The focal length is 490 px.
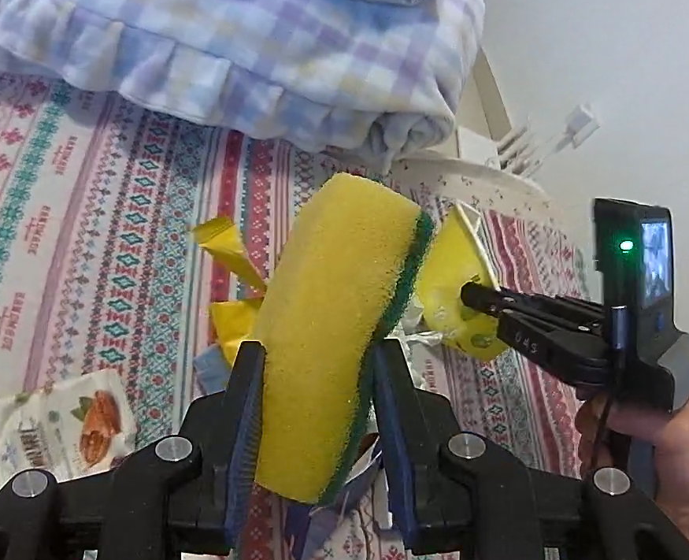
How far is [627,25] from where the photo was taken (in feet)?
3.08

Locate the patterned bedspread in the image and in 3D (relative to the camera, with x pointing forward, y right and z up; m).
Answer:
(38, 237), at (0.281, -0.208, 0.025)

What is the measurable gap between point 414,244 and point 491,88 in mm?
1543

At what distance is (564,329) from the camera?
27.0 centimetres

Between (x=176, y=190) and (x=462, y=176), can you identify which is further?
(x=462, y=176)

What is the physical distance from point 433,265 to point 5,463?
12.95 inches

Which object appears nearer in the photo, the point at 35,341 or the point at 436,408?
the point at 436,408

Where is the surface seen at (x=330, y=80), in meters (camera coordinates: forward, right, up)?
(0.355, -0.010, 0.155)

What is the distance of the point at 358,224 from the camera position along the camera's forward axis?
119 millimetres

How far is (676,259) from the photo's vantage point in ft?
2.47

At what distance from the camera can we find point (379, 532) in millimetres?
304

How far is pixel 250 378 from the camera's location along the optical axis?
99 mm

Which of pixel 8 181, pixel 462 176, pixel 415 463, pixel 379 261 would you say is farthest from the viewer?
pixel 462 176

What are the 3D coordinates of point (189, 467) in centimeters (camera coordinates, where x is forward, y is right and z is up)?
(7.3, -2.5, -3.1)

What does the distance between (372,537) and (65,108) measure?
40.4cm

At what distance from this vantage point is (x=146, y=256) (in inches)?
12.62

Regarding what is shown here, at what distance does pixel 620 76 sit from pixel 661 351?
1.02 m

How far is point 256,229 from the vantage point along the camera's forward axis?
38.0 centimetres
